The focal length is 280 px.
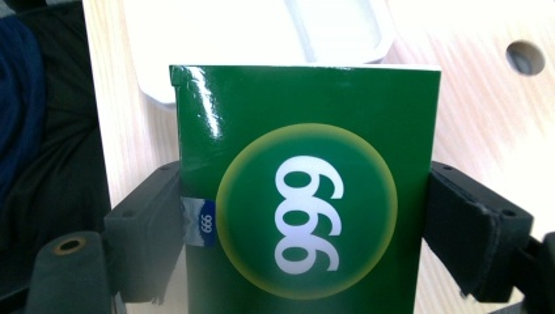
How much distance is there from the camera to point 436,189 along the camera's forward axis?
82 mm

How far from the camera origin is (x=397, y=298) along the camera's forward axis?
0.296ft

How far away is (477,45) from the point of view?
34.2 centimetres

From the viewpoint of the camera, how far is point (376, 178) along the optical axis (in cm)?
8.3

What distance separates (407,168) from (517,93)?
1.164 feet

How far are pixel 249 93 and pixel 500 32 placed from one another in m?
0.415

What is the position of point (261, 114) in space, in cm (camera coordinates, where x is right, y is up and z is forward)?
(-0.4, 1.2, 8.0)

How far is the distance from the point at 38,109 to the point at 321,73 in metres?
0.423

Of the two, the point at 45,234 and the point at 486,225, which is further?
the point at 45,234

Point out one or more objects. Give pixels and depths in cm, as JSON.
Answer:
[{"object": "green box", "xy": [304, 196], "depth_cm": 8.3}, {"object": "white tub", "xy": [262, 39], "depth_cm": 33.1}]

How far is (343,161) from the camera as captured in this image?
0.267 feet

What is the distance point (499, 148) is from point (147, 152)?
38.3cm

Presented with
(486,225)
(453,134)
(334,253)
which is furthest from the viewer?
(453,134)

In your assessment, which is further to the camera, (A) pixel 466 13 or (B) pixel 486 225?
(A) pixel 466 13

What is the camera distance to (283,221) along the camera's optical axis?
84 millimetres

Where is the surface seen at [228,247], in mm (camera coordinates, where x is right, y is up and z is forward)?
(-15, -27, 86)

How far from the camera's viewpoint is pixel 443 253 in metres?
0.081

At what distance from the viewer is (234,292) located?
0.291ft
